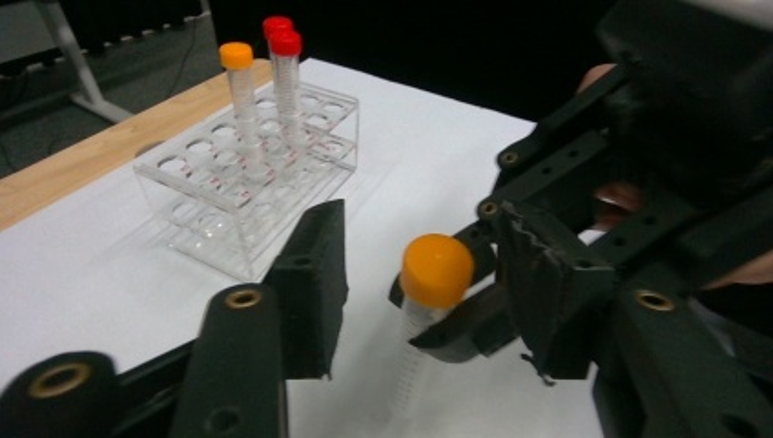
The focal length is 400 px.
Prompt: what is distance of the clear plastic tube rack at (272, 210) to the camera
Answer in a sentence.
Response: That's 31.4 centimetres.

